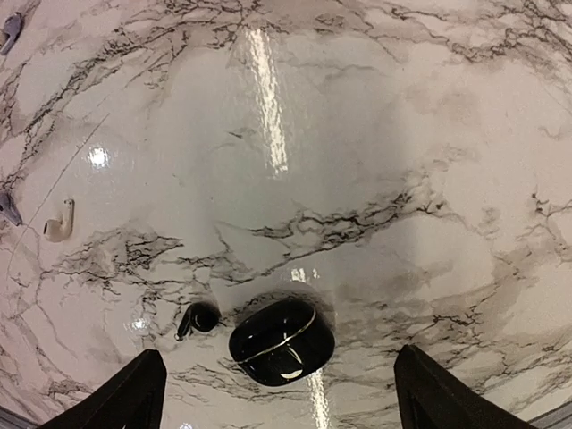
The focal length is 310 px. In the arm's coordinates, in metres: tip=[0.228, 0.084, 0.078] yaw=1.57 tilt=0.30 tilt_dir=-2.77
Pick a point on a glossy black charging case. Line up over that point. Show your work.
Glossy black charging case: at (284, 341)
Spot straight below the gripper: (294, 287)
Gap right in the image: about -0.003 m
Gap up in the image: about -0.021 m
Image right, in the arm's axes = (cos(yaw), sin(yaw)) = (cos(1.57), sin(1.57)) = (0.001, 1.000)
Image up, in the arm's axes = (-sin(yaw), cos(yaw)) = (-1.000, 0.001)
Move = gap right * image right + gap up * image up = -0.003 * (0.001, 1.000) + (-0.021) * (-1.000, 0.001) = (0.021, -0.003) m
New position = tip + move = (0.228, 0.084) + (0.021, -0.003) = (0.249, 0.081) m
Length of the move = sqrt(0.021^2 + (-0.003)^2) = 0.021 m
Lined up before the move (within 0.02 m)? 0.021 >= 0.02, so no
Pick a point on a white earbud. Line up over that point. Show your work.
White earbud: at (56, 230)
Spot straight below the gripper: (294, 287)
Gap right in the image: about -0.149 m
Gap up in the image: about 0.029 m
Image right, in the arm's axes = (cos(yaw), sin(yaw)) = (cos(1.57), sin(1.57)) = (0.001, 1.000)
Image up, in the arm's axes = (-sin(yaw), cos(yaw)) = (-1.000, 0.001)
Move = gap right * image right + gap up * image up = -0.149 * (0.001, 1.000) + 0.029 * (-1.000, 0.001) = (-0.029, -0.149) m
New position = tip + move = (0.228, 0.084) + (-0.029, -0.149) = (0.199, -0.065) m
Length of the move = sqrt((-0.029)^2 + (-0.149)^2) = 0.152 m
Lined up before the move (within 0.02 m)? 0.152 >= 0.02, so no
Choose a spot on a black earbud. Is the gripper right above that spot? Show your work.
Black earbud: at (201, 316)
Spot straight below the gripper: (294, 287)
Gap right in the image: about -0.050 m
Gap up in the image: about -0.017 m
Image right, in the arm's axes = (cos(yaw), sin(yaw)) = (cos(1.57), sin(1.57)) = (0.001, 1.000)
Image up, in the arm's axes = (-sin(yaw), cos(yaw)) = (-1.000, 0.001)
Move = gap right * image right + gap up * image up = -0.050 * (0.001, 1.000) + (-0.017) * (-1.000, 0.001) = (0.017, -0.050) m
New position = tip + move = (0.228, 0.084) + (0.017, -0.050) = (0.245, 0.034) m
Length of the move = sqrt(0.017^2 + (-0.050)^2) = 0.053 m
Lined up (within 0.02 m)? 0.053 >= 0.02, so no
